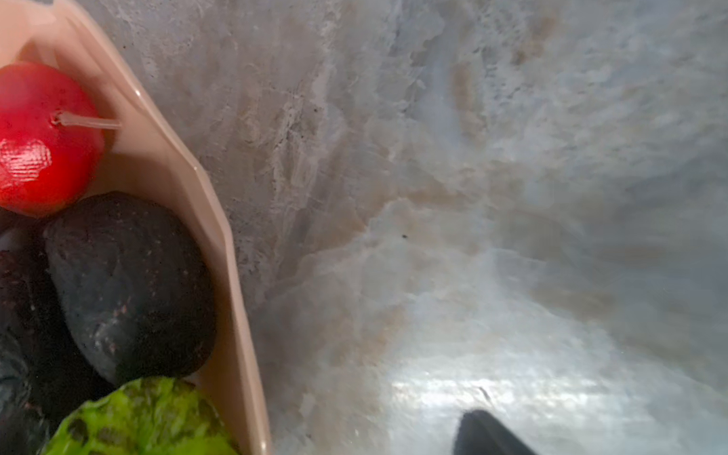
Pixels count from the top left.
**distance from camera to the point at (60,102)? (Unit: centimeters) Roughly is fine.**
13

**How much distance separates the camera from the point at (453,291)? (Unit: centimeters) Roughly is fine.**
15

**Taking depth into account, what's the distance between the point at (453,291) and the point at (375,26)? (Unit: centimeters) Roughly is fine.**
8

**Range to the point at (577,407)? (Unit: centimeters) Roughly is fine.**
14

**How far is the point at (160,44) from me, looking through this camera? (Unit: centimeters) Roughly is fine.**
17

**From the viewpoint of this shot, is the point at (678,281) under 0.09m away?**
no

